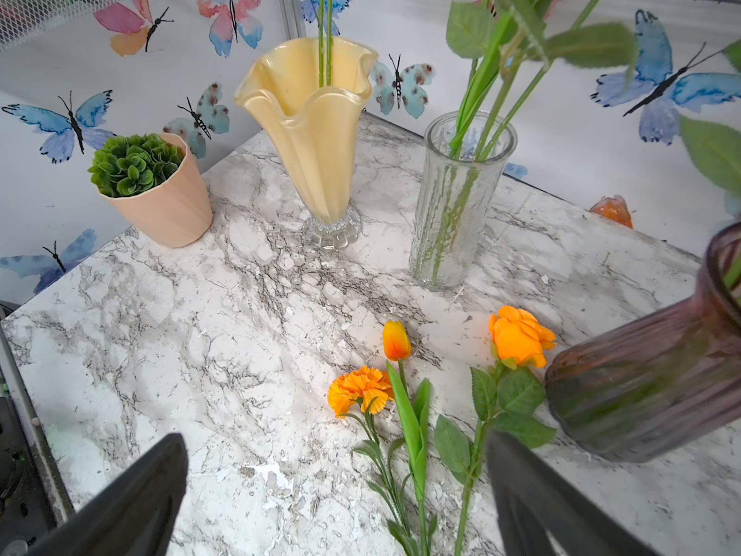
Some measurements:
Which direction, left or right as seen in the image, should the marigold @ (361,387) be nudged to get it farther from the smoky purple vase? Left
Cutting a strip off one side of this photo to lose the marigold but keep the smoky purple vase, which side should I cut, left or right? Left
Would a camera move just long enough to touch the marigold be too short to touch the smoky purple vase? No
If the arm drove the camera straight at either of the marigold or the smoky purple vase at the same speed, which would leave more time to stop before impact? The marigold
